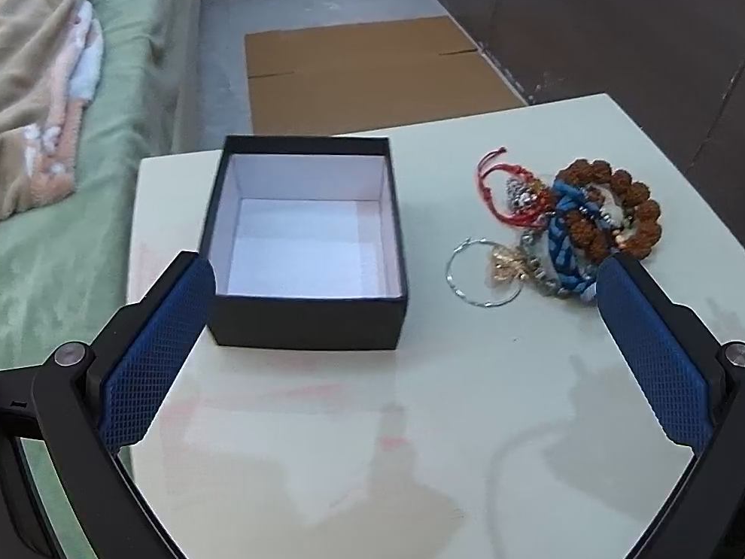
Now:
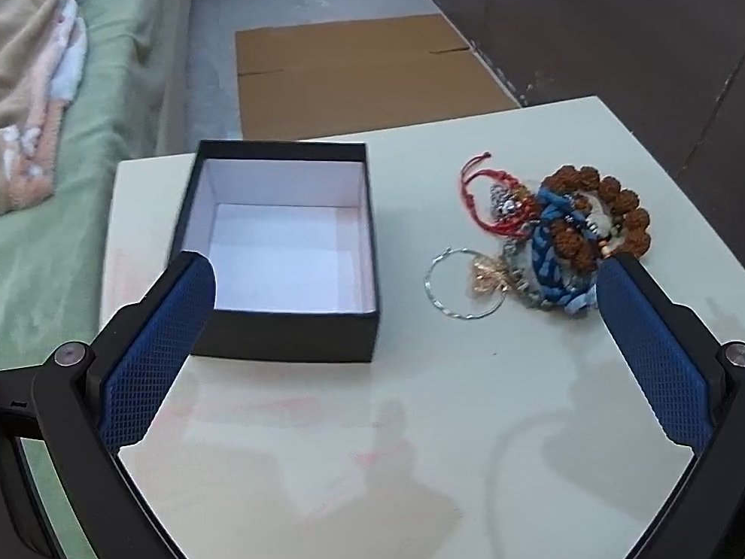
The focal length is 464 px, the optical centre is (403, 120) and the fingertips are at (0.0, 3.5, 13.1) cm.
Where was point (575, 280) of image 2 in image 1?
[590, 269]
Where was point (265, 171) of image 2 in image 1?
[290, 166]
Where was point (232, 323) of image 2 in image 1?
[262, 310]
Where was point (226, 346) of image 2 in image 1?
[254, 334]
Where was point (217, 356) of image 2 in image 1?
[243, 346]
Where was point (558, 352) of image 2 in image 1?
[573, 340]
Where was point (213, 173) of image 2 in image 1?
[238, 168]
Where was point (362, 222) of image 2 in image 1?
[385, 214]
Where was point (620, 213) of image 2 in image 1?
[631, 205]
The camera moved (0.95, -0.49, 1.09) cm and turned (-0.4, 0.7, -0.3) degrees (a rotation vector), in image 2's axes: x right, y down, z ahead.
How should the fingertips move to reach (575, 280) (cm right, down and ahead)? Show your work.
Match in image 1: (590, 269)
Lens distortion: large, but it has little effect on this depth
Without the rotation = (590, 269) rotated by (0.4, -0.7, 0.3) degrees = (582, 266)
Disparity in y = 266 - 280 = -14 px
Pixels from centre = 266 - 120 = 146 px
Depth = (focal length · move down - pixels from centre · move ahead) / disparity = (464 · (-0.49) - 146 · 1.09) / (-14) = (-227.36 - 159.14) / (-14) = -386.5 / (-14) = 27.6 cm
Right of the camera ≈ 11.3 cm
Down from the camera ≈ 10.4 cm
Offset = (right, down, depth) - fingertips = (11.3, 10.4, 27.6) - (0.0, 3.5, 13.1) = (11.3, 6.9, 14.5) cm
Between the fingers? no
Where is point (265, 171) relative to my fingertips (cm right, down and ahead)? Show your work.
Match in image 1: (290, 166)
Lens distortion: too large to triangulate
Depth by eye ≈ 28.0 cm
Right of the camera ≈ -8.6 cm
Down from the camera ≈ 3.2 cm
Offset = (right, down, depth) - fingertips = (-8.6, 3.2, 28.0) - (0.0, 3.5, 13.1) = (-8.6, -0.3, 14.9) cm
Between the fingers? no
